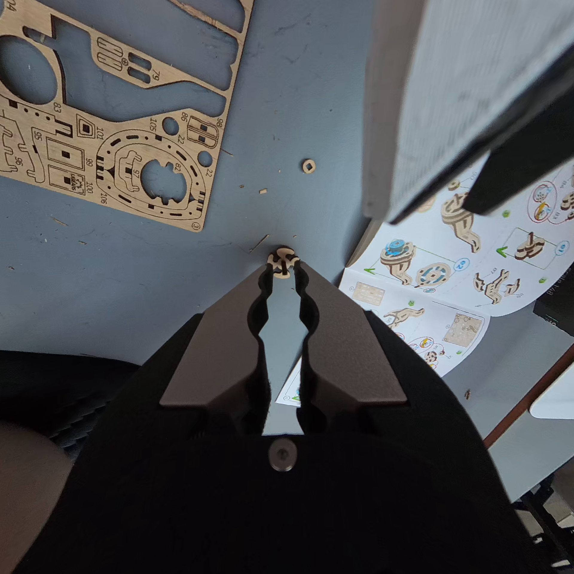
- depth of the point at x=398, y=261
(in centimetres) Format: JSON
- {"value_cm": 16}
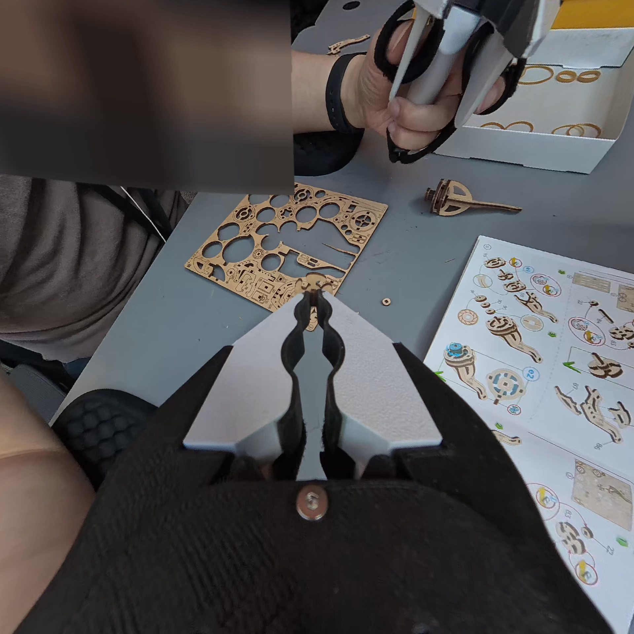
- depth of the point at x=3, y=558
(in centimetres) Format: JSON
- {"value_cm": 15}
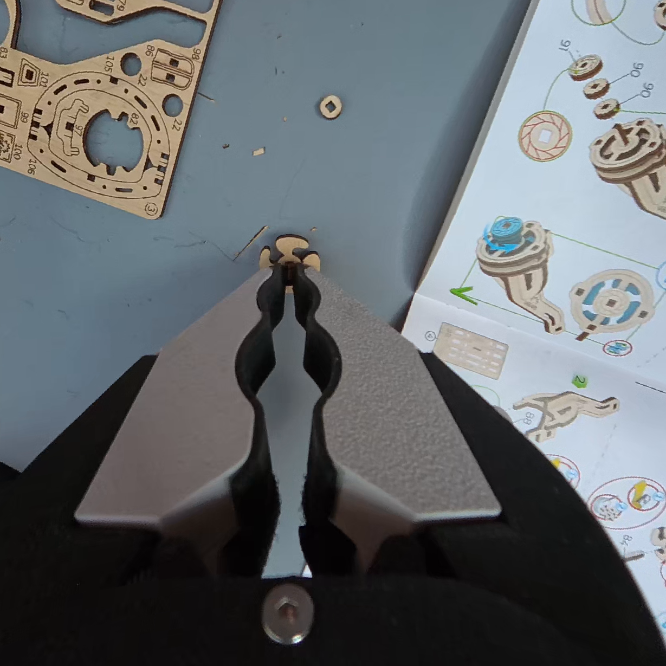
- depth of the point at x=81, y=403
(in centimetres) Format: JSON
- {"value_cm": 18}
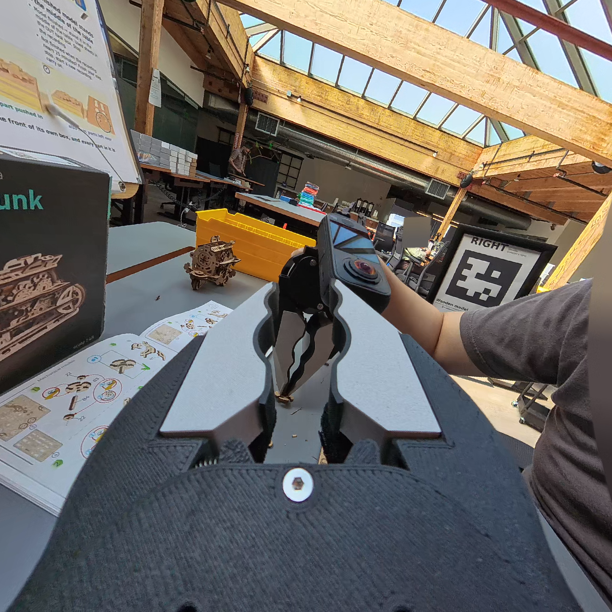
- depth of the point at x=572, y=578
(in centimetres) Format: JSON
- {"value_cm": 22}
